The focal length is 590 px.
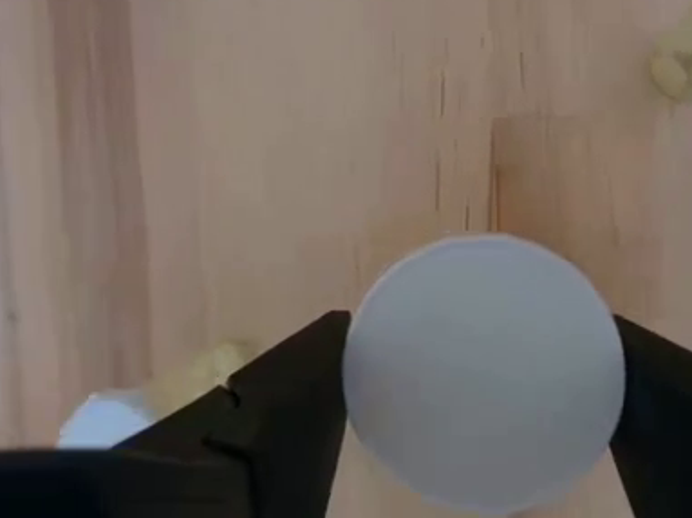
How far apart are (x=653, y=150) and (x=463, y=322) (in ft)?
0.347

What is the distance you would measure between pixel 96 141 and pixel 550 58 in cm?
14.3

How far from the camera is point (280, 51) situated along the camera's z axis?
18.0 centimetres

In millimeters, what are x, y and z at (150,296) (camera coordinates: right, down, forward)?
(-61, 12, 197)

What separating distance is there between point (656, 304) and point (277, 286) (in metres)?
0.115

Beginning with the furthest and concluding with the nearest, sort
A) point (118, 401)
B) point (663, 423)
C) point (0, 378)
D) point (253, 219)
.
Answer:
point (0, 378) > point (253, 219) > point (118, 401) > point (663, 423)

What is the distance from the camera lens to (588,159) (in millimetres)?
162

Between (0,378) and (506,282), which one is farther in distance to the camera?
(0,378)

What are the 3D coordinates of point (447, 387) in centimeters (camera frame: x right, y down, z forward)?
(1.6, 2.0, 9.1)

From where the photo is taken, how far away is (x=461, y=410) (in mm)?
90

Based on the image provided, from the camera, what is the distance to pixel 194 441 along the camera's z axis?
65 mm

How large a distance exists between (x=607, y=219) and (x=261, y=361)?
0.393 feet

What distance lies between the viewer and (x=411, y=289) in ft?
0.300

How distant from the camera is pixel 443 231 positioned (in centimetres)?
17.4

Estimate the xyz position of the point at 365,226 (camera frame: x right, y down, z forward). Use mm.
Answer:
(7, -10, 179)

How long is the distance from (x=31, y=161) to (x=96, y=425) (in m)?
0.107

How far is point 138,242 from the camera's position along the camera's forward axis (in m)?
0.196

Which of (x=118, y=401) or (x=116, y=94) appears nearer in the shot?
(x=118, y=401)

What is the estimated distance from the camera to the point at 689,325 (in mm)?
160

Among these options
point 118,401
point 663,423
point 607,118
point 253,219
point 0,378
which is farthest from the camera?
point 0,378

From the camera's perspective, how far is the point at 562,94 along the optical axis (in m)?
0.162

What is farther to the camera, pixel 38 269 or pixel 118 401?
pixel 38 269
